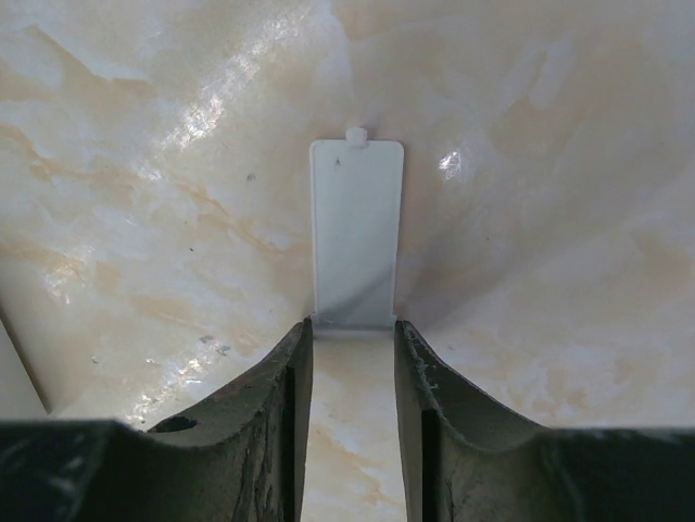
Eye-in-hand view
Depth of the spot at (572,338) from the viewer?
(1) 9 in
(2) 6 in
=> 2
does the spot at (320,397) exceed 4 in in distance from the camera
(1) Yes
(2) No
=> 1
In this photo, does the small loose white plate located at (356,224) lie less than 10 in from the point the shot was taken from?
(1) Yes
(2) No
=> 1
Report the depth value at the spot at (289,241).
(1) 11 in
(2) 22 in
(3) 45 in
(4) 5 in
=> 4
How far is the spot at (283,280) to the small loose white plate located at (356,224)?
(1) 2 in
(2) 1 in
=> 2
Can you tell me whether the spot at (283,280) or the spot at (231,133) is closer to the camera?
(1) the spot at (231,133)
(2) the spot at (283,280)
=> 1
